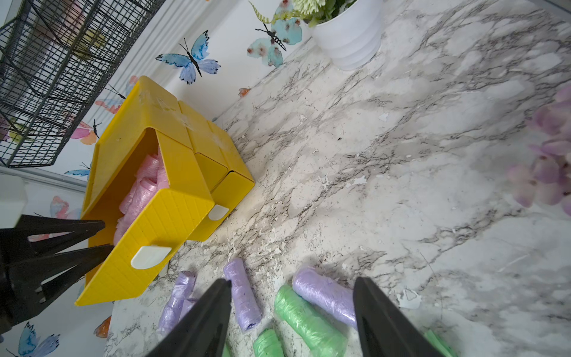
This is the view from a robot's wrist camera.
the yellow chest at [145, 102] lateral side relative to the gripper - Left.
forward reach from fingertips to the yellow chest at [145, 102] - 26.3 centimetres.
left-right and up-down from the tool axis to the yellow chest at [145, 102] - Left by 22.4 centimetres, up by 4.6 centimetres.
